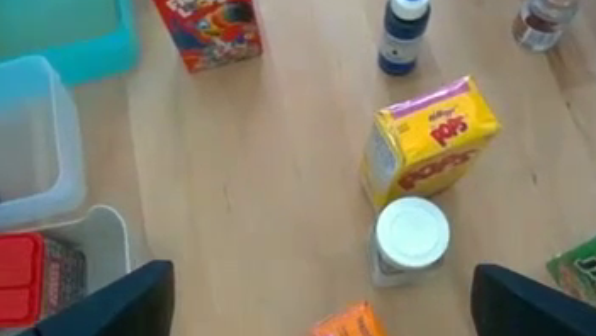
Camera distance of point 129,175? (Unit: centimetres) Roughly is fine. 48 cm
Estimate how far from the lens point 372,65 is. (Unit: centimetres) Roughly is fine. 51 cm
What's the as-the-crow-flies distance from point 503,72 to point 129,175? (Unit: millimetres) 343 mm
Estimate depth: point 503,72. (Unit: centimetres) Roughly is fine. 50 cm
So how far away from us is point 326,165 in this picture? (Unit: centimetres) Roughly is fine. 48 cm
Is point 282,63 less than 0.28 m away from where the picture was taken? no
